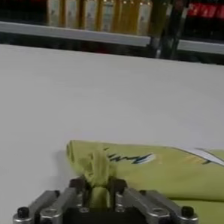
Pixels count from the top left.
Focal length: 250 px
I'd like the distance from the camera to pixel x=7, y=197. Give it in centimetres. 20.6 centimetres.
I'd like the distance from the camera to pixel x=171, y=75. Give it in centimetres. 51.1 centimetres.
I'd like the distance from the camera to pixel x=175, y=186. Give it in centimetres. 25.8 centimetres.
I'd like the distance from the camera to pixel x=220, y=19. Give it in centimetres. 107.0 centimetres.
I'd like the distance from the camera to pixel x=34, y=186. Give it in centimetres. 22.3 centimetres.
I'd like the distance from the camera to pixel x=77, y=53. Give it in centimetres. 54.4 centimetres.
